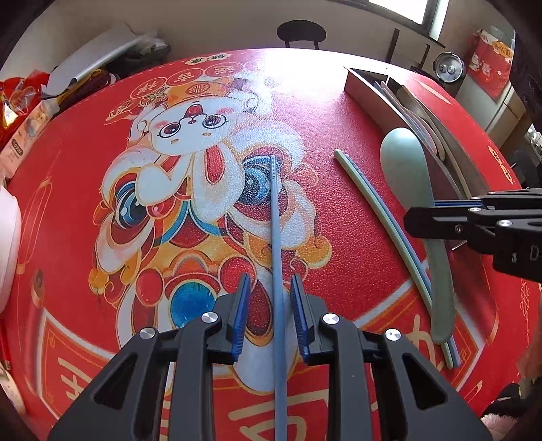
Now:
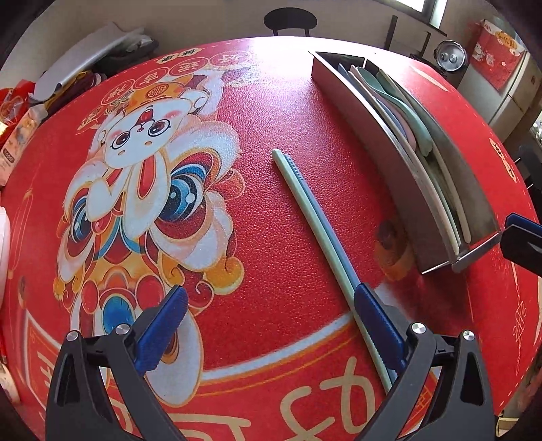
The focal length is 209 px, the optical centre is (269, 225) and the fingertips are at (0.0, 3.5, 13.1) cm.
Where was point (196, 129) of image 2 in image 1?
[257, 125]
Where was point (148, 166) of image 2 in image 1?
[213, 155]
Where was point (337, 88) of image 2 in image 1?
[374, 101]
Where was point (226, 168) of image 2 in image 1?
[297, 161]
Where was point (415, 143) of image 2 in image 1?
[436, 151]
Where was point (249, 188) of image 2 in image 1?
[321, 179]
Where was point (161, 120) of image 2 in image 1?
[214, 114]
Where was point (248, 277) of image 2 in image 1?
[336, 252]
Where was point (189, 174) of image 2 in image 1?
[262, 164]
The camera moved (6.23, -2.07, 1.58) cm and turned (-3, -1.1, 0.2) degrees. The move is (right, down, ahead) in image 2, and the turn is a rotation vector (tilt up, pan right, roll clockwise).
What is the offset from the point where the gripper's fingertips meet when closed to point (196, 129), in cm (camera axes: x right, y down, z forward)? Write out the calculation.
In image 1: (257, 125)
Lens distortion: too large to triangulate
Estimated depth ≈ 18.1 cm
Right of the camera ≈ -7.1 cm
Down from the camera ≈ -9.5 cm
Offset = (right, down, depth) - fingertips = (-7.1, -9.5, 18.1) - (0.0, 3.5, 13.1) = (-7.1, -13.0, 5.0) cm
Would the fingertips close on that exact spot? no
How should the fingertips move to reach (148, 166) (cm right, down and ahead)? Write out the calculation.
In image 1: (213, 155)
Lens distortion: too large to triangulate
Estimated depth ≈ 16.3 cm
Right of the camera ≈ -11.1 cm
Down from the camera ≈ -5.4 cm
Offset = (right, down, depth) - fingertips = (-11.1, -5.4, 16.3) - (0.0, 3.5, 13.1) = (-11.1, -8.9, 3.2) cm
Would the fingertips close on that exact spot? no
